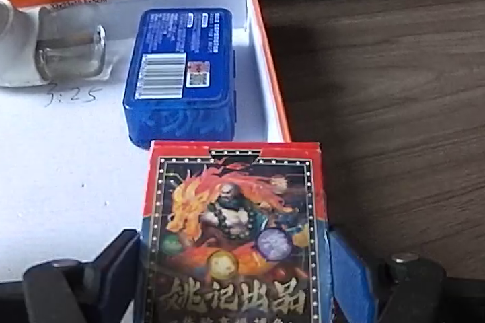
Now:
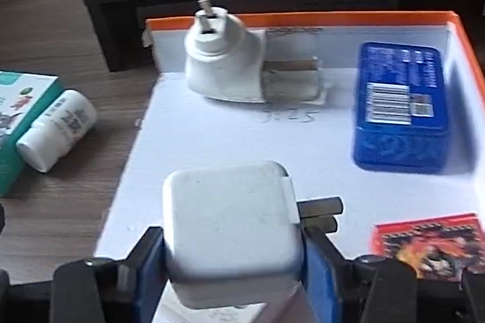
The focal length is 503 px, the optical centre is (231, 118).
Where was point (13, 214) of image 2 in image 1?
out of view
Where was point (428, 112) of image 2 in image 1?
[204, 81]
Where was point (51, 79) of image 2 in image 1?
out of view
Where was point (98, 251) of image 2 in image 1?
out of view
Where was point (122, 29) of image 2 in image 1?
out of view
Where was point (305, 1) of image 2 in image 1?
out of view
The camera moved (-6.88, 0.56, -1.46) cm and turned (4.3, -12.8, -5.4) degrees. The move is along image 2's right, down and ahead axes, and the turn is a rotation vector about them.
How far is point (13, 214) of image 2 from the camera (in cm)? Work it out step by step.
Same point in image 1: out of view, so can't triangulate
Estimated depth: about 30.7 cm
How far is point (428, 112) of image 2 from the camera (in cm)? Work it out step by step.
Same point in image 1: (204, 81)
Lens distortion: too large to triangulate
Estimated depth: about 27.6 cm
